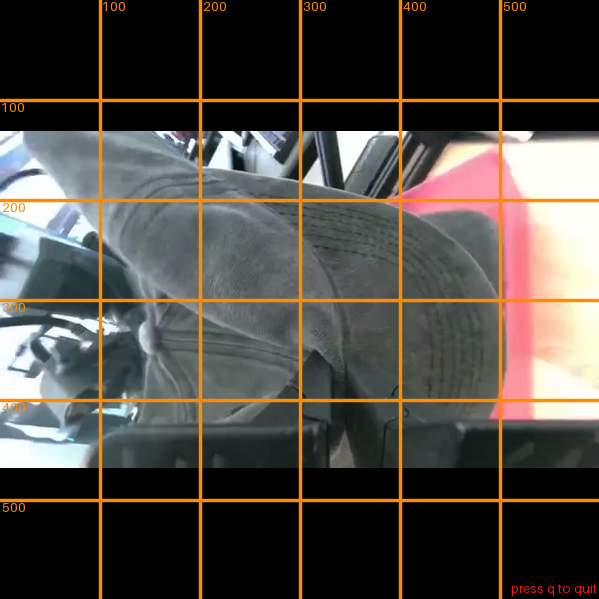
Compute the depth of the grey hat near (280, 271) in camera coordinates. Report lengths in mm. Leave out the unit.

107

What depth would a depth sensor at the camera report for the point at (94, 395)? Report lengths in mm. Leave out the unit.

224

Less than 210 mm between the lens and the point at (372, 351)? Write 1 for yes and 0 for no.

1

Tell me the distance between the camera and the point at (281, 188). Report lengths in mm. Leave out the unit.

121

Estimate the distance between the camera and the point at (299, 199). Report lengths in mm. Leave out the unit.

121

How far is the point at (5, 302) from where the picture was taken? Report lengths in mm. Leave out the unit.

209

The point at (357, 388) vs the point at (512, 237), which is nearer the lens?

point at (357, 388)

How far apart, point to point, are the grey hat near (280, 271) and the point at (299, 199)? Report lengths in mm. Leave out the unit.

34

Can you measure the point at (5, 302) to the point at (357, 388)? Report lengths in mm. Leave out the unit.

259

